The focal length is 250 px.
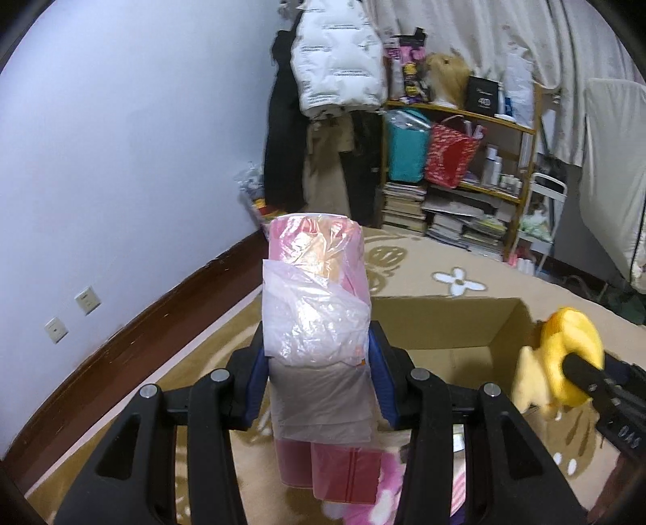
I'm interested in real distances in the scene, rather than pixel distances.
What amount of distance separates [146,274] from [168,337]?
0.973 feet

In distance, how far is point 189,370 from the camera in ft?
1.061

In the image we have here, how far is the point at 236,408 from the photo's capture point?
6.3 cm

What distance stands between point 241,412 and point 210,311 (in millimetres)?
1131

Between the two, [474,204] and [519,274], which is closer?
[519,274]

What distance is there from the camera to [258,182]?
1071mm

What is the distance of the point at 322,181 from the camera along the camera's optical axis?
1.111 meters

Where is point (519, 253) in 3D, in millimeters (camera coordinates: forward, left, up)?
(989, -1036, 56)

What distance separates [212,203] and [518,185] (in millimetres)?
1416

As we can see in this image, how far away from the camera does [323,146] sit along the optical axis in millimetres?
1004

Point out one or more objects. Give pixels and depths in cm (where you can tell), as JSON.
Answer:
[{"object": "pink plush", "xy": [384, 485]}, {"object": "pink plastic-wrapped roll", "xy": [317, 323], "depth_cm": 9.7}, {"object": "open cardboard box", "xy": [444, 327], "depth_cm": 28.6}]

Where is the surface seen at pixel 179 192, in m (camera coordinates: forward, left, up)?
(0.887, 0.583, 0.296)

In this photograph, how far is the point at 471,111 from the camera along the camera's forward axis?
2.477 ft

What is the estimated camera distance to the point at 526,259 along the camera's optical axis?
967 millimetres

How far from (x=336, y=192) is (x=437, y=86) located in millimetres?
707

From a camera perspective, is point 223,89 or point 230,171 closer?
point 223,89

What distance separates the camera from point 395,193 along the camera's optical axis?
108.7 centimetres

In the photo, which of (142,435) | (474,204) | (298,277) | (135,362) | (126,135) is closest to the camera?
(142,435)
